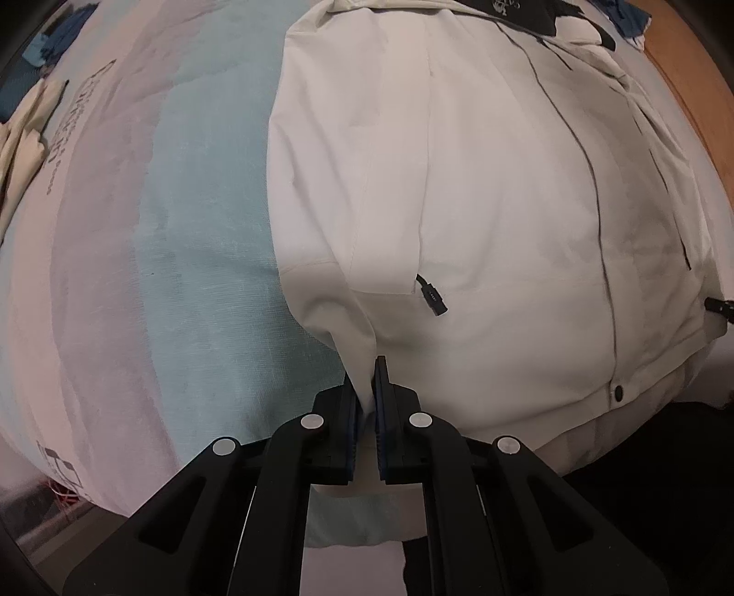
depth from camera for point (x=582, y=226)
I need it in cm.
17.9 cm

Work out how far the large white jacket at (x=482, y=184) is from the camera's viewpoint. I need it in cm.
17.2 cm

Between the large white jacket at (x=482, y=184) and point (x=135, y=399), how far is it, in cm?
30.5 cm

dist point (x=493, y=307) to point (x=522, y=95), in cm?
21.6 cm

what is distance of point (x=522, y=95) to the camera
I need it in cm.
18.8 cm

